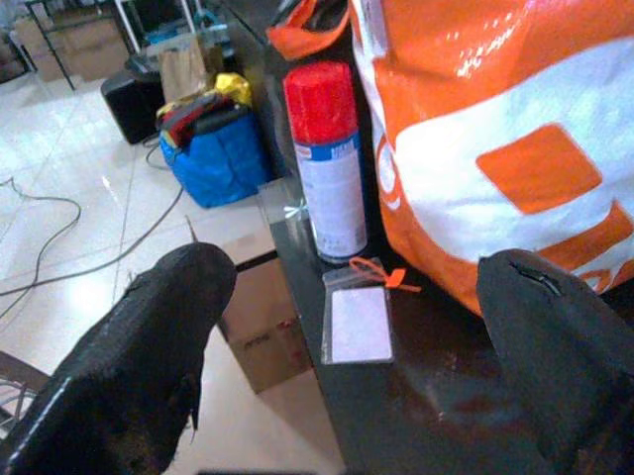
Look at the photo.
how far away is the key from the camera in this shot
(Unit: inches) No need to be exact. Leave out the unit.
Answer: No key in view.
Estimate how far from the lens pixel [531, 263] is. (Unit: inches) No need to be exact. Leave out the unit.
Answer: 3
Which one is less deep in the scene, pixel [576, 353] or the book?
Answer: Not visible.
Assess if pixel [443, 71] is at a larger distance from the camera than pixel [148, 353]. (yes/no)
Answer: Yes.
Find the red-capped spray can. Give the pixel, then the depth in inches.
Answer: [327, 159], 14 inches
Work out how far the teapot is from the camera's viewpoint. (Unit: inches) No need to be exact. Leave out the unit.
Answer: Not in view.
